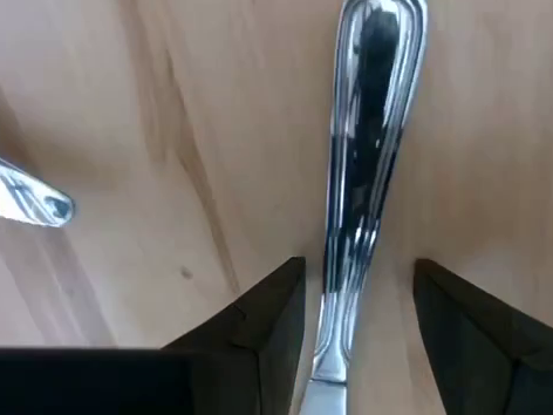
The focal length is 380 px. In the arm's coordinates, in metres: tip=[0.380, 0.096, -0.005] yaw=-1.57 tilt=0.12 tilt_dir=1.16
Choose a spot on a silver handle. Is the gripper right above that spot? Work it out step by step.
Silver handle: pixel (383, 16)
Spot straight below the gripper: (361, 272)
Gap right in the picture: about 0.003 m
Gap up in the picture: about 0.065 m
Picture right, in the arm's axes = (cos(yaw), sin(yaw)) = (cos(-1.57), sin(-1.57)) = (0.001, -1.000)
Picture up, in the arm's axes = (-sin(yaw), cos(yaw)) = (1.000, 0.001)
Move = gap right * picture right + gap up * picture up = 0.003 * (0.001, -1.000) + 0.065 * (1.000, 0.001) = (0.065, -0.003) m
Goal = tip + move = (0.380, 0.096) + (0.065, -0.003) = (0.445, 0.093) m
Distance to move = sqrt(0.065^2 + (-0.003)^2) = 0.065 m
Lined up (within 0.02 m)? 0.065 >= 0.02, so no
